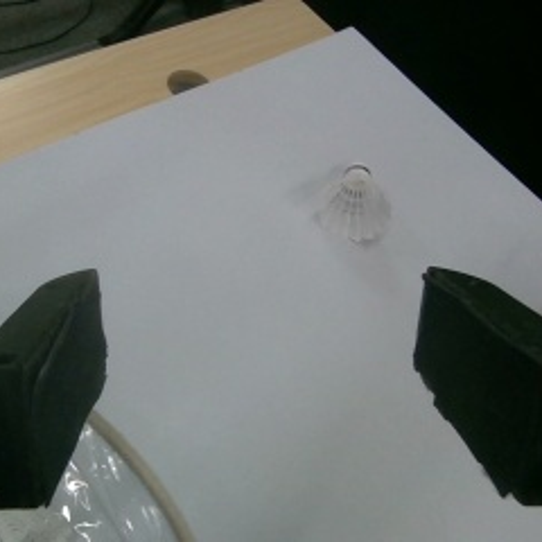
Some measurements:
Range to the white shuttlecock at 357,211, in millimeters? Return JSON.
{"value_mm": 466}
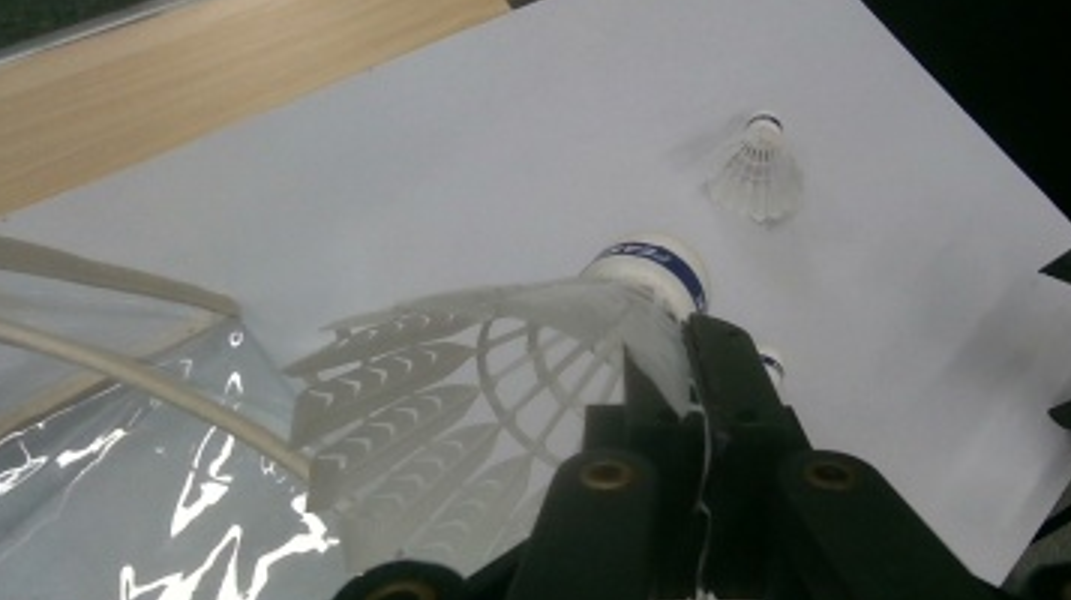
Range to the white shuttlecock at 757,178, in millimeters? Return JSON.
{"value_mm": 457}
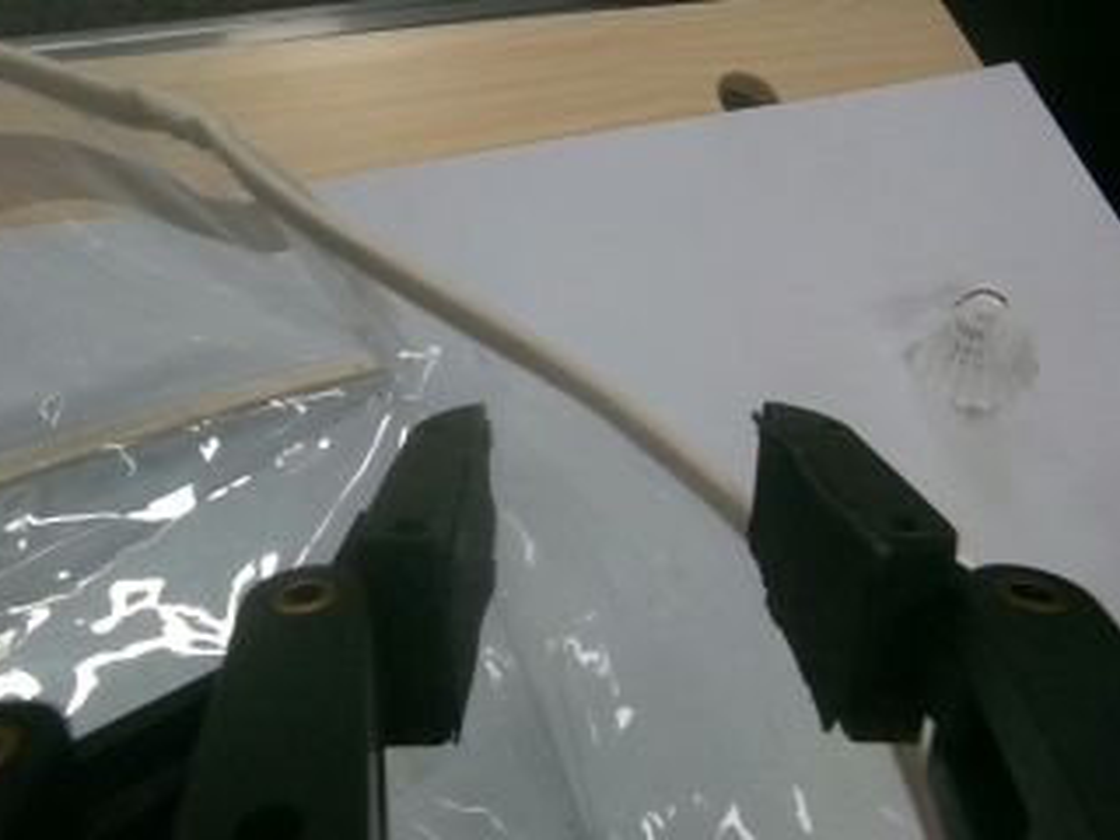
Range to the white shuttlecock at 974,362, in millimeters? Return JSON.
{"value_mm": 450}
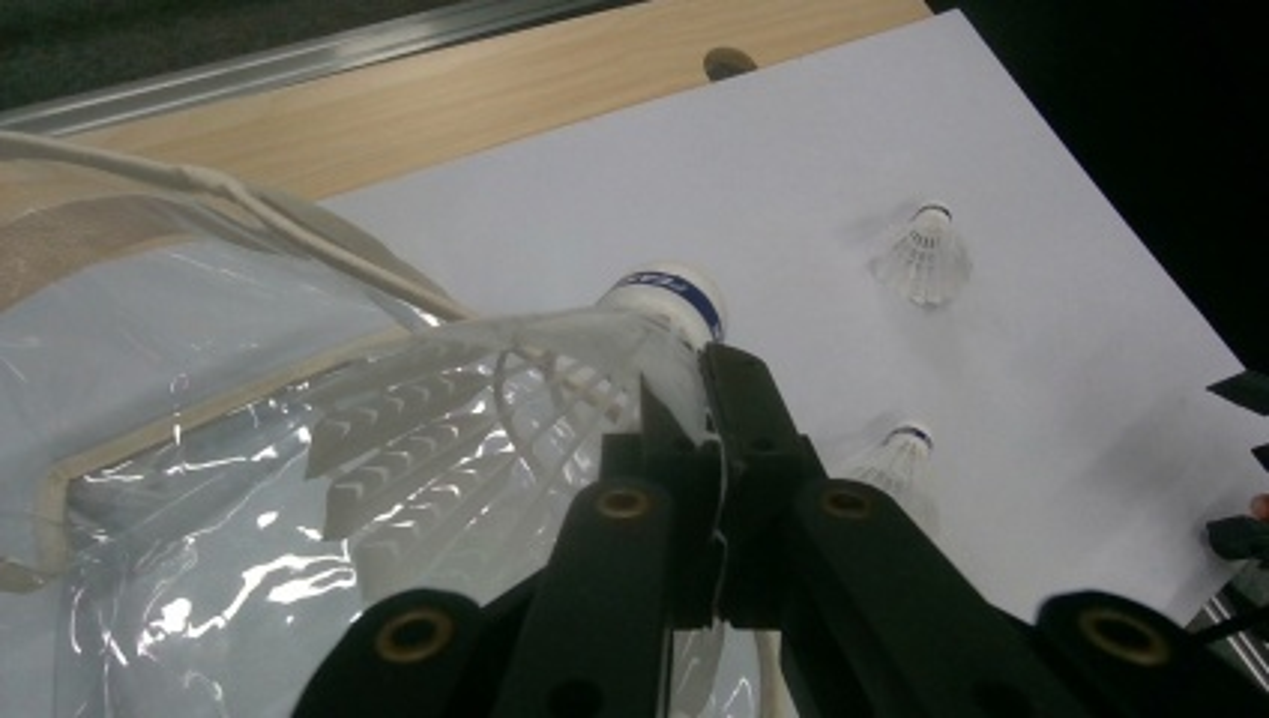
Range to the white shuttlecock at 923,264, in millimeters? Return JSON.
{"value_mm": 480}
